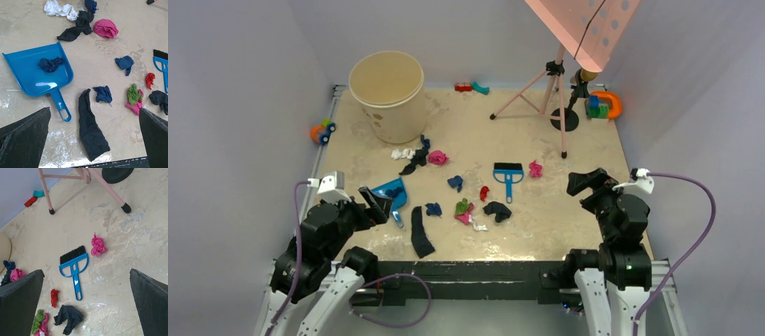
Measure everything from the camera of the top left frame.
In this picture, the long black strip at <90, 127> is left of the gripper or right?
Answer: Left
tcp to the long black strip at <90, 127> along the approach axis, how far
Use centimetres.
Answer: 7.8 centimetres
